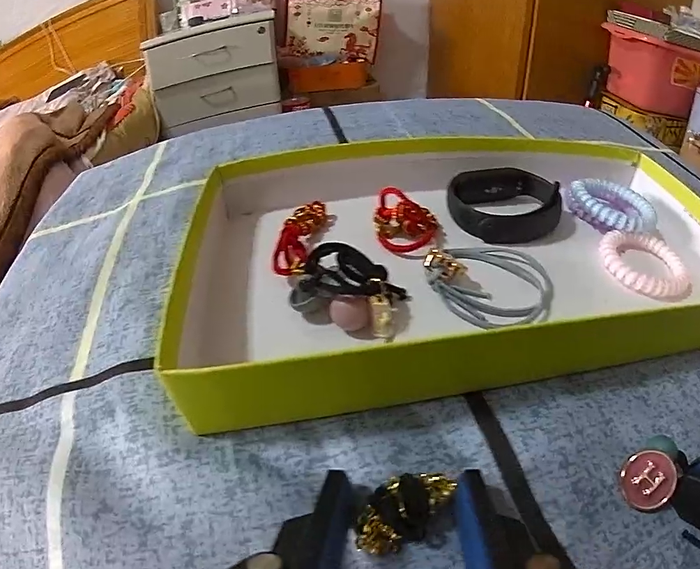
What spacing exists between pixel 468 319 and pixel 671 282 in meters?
0.113

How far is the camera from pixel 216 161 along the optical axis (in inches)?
12.44

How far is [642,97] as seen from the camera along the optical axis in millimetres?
826

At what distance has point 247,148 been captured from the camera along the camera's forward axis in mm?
328

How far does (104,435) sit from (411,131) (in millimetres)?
296

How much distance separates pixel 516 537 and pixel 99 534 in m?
0.127

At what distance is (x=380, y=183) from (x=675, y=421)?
0.194 meters

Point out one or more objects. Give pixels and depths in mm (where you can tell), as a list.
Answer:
- black band (502, 203)
- lime green tray (477, 373): 130 mm

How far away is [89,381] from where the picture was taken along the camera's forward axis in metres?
0.156

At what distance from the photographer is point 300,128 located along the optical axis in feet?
1.149

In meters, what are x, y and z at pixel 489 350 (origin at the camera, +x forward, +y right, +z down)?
(0.122, 0.041, 0.019)

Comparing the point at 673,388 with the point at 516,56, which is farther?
the point at 516,56

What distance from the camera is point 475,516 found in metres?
0.086

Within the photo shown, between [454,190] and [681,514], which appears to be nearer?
[681,514]

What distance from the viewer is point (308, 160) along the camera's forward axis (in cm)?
23.4

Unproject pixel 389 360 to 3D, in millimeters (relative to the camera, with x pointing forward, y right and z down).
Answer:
(119, 11, 21)

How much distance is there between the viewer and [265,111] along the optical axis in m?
1.276

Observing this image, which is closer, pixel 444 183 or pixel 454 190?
pixel 454 190
